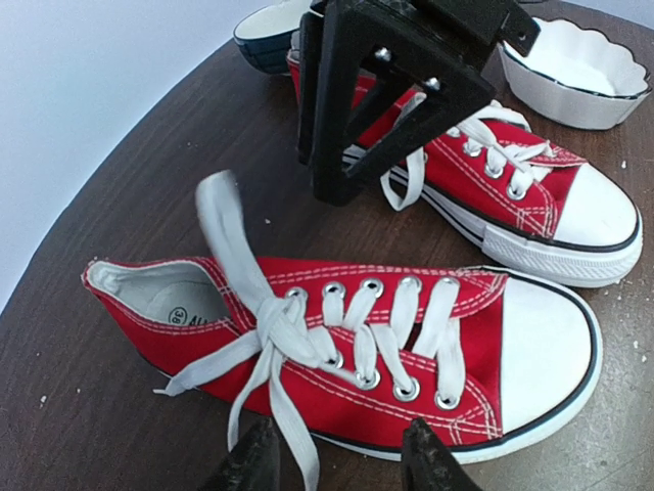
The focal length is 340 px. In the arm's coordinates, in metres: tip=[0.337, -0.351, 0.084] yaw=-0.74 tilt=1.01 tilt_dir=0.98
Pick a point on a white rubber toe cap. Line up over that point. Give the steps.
White rubber toe cap: at (600, 217)
Where the gripper would land: (361, 438)
Error right in the image ≈ 0.125 m
Error up in the image ≈ 0.081 m
Image right, in the arm's axes = (cos(yaw), sin(yaw)) = (cos(-0.74), sin(-0.74)) = (0.738, -0.674)
Image up, in the arm's axes = (-sin(yaw), cos(yaw)) = (0.674, 0.738)
Move = error right × image right + error up × image up = 0.125 × (0.738, -0.674) + 0.081 × (0.674, 0.738) = (0.147, -0.024) m
Target = tip + move = (0.337, -0.351) + (0.147, -0.024) = (0.484, -0.375) m
Length of the move = √(0.147² + (-0.024)²) = 0.149 m
Lined up before moving (within 0.02 m)? 0.149 ≥ 0.02, so no
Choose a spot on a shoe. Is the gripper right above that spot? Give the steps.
Shoe: at (345, 342)
Where the gripper would land: (361, 438)
Error right in the image ≈ -0.003 m
Error up in the image ≈ 0.038 m
Image right, in the arm's axes = (cos(yaw), sin(yaw)) = (cos(-0.74), sin(-0.74)) = (0.738, -0.674)
Image up, in the arm's axes = (-sin(yaw), cos(yaw)) = (0.674, 0.738)
Move = error right × image right + error up × image up = -0.003 × (0.738, -0.674) + 0.038 × (0.674, 0.738) = (0.023, 0.030) m
Target = tip + move = (0.337, -0.351) + (0.023, 0.030) = (0.360, -0.321) m
Length of the move = √(0.023² + 0.030²) = 0.038 m
Lined up (within 0.02 m)? 0.038 ≥ 0.02, so no
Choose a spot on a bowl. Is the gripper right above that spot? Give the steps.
Bowl: at (579, 79)
Where the gripper would land: (361, 438)
Error right in the image ≈ 0.217 m
Error up in the image ≈ 0.261 m
Image right, in the arm's axes = (cos(yaw), sin(yaw)) = (cos(-0.74), sin(-0.74)) = (0.738, -0.674)
Image up, in the arm's axes = (-sin(yaw), cos(yaw)) = (0.674, 0.738)
Move = error right × image right + error up × image up = 0.217 × (0.738, -0.674) + 0.261 × (0.674, 0.738) = (0.336, 0.046) m
Target = tip + move = (0.337, -0.351) + (0.336, 0.046) = (0.673, -0.305) m
Length of the move = √(0.336² + 0.046²) = 0.339 m
Lined up (within 0.02 m)? 0.339 ≥ 0.02, so no
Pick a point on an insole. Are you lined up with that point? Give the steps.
Insole: at (187, 302)
Where the gripper would land: (361, 438)
Error right in the image ≈ -0.099 m
Error up in the image ≈ 0.070 m
Image right, in the arm's axes = (cos(yaw), sin(yaw)) = (cos(-0.74), sin(-0.74)) = (0.738, -0.674)
Image up, in the arm's axes = (-sin(yaw), cos(yaw)) = (0.674, 0.738)
Move = error right × image right + error up × image up = -0.099 × (0.738, -0.674) + 0.070 × (0.674, 0.738) = (-0.026, 0.118) m
Target = tip + move = (0.337, -0.351) + (-0.026, 0.118) = (0.311, -0.233) m
Length of the move = √((-0.026)² + 0.118²) = 0.121 m
Lined up (within 0.02 m)? 0.121 ≥ 0.02, so no
